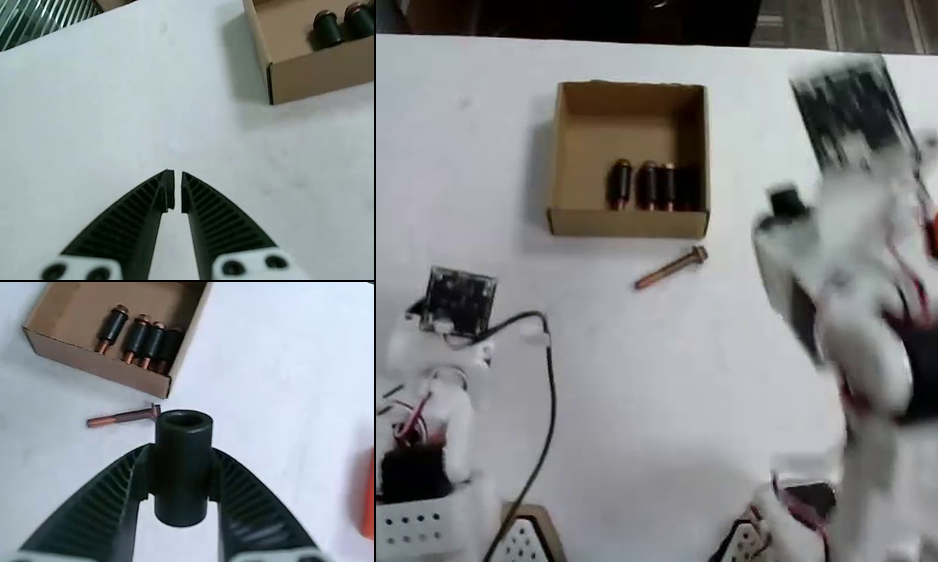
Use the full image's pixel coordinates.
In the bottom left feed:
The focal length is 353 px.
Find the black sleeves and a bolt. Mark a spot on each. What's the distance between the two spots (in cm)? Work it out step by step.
Black sleeves: at (140, 341), depth ≈ 38.1 cm
Bolt: at (123, 417), depth ≈ 35.6 cm
Offset in the image plane ≈ 8.2 cm
Depth offset = 38.1 − 35.6 = 2.5 cm
Total distance = √(offset in the image plane² + depth offset²) = √(8.2² + 2.5²) = 8.6 cm
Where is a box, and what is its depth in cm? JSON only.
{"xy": [92, 363], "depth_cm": 35.5}
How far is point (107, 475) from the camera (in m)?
0.115
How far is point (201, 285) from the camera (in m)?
0.422
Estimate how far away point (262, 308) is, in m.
0.436
